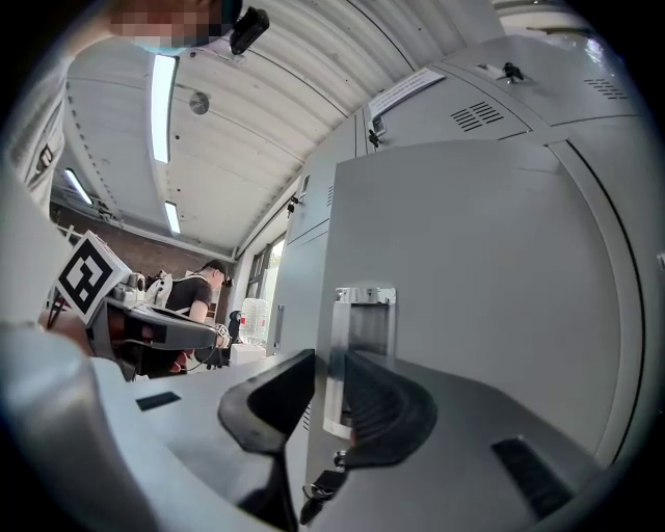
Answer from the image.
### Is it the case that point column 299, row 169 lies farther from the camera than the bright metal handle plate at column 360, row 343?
Yes

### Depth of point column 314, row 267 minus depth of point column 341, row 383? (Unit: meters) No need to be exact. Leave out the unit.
0.21

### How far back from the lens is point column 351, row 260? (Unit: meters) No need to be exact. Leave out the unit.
0.12

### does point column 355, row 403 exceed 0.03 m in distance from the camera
Yes

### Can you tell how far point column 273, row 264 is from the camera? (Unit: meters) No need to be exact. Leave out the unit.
2.69

